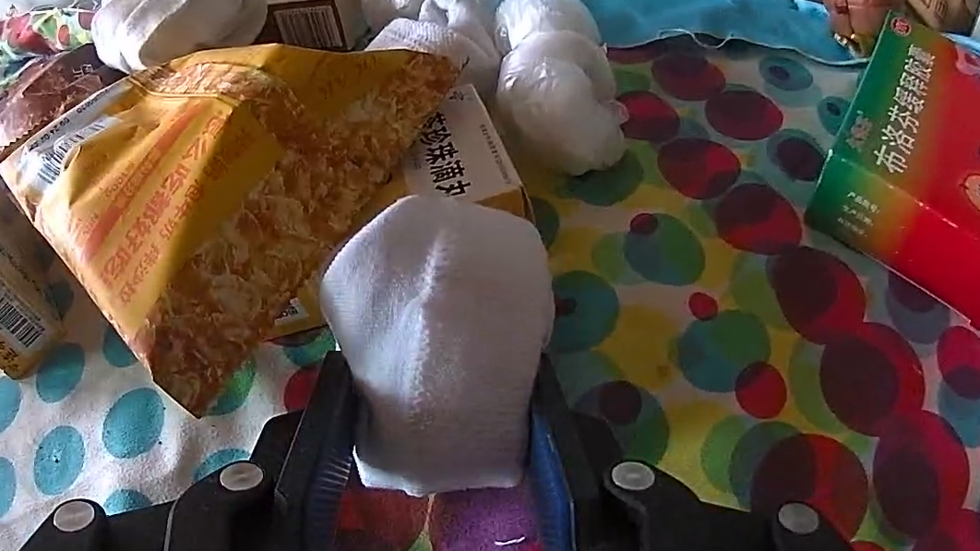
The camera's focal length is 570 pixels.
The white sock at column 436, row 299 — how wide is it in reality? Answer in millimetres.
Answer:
37 millimetres
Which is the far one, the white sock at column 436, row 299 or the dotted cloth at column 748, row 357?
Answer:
the dotted cloth
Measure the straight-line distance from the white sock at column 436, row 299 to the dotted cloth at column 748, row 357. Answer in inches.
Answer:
3.4 inches
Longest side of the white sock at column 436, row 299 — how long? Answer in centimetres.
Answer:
5.4 centimetres
